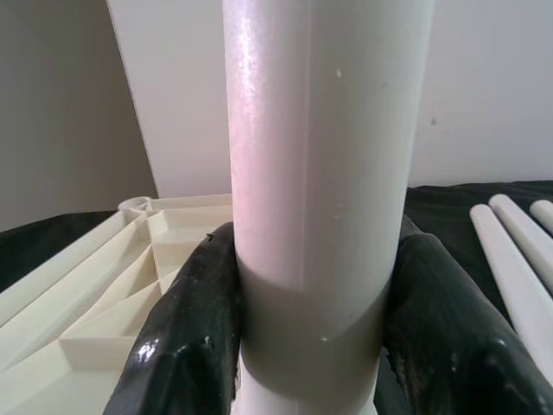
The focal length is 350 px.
- how far between the surface at (59, 302) and the surface at (26, 360)
Report lengths in centimetres.
- About 8.6 cm, straight-line.
- Calculate the distance from the surface at (46, 354) to the surface at (409, 240). Report lengths in centimetres.
- Estimated: 31.3 cm.
- What's the extra depth of the surface at (59, 302) beyond the surface at (26, 360), in centimetres?
- Around 8.0 cm deeper.
- If I'm looking through this camera, how far away is the surface at (355, 196), in centimetres?
- It's 6.1 cm away.
- For my depth test, please say which of the surface at (351, 342) and the surface at (46, 354) is the farther object.
- the surface at (46, 354)
- The surface at (351, 342) to the surface at (57, 322), how far, in centimetres?
- roughly 34.5 cm
- Is the surface at (57, 322) or is the surface at (409, 240) the farther one from the camera?
- The surface at (57, 322) is further.
